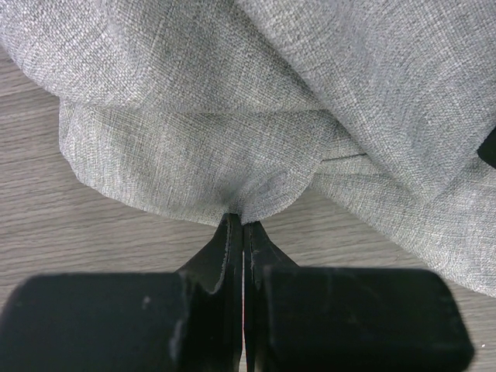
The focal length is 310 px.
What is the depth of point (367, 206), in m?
0.133
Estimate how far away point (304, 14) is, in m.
0.083
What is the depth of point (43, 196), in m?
0.162
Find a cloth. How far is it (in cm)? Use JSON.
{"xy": [205, 110], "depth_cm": 11.1}
